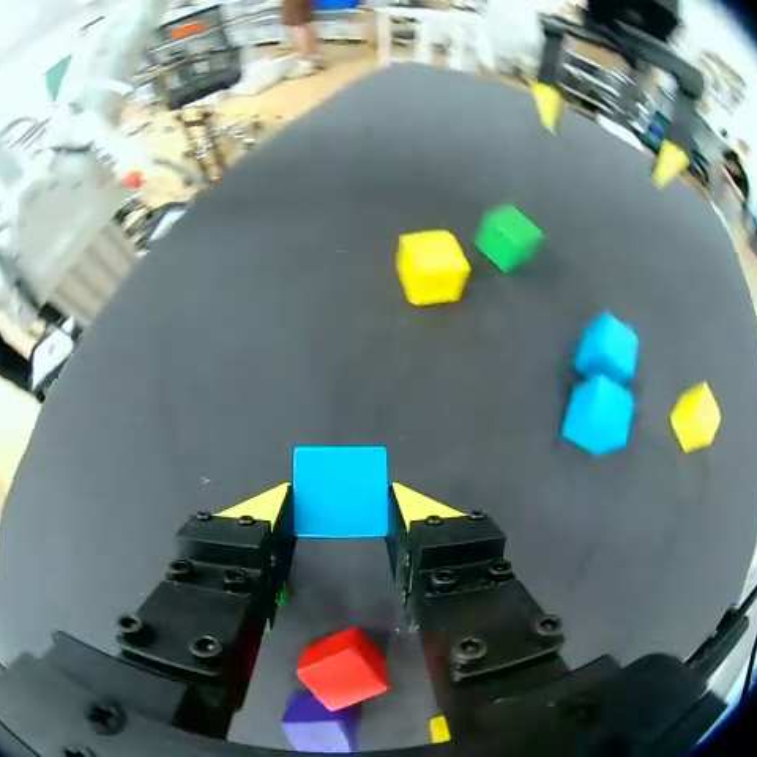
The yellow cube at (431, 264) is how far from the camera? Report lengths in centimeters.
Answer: Estimated at 17 centimeters.
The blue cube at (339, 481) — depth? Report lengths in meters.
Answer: I'd estimate 0.10 meters.
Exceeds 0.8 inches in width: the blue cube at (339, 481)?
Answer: Yes.
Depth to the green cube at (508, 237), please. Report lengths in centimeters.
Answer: About 18 centimeters from the camera.
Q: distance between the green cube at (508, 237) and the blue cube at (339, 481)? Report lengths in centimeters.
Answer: It comes to 18 centimeters.
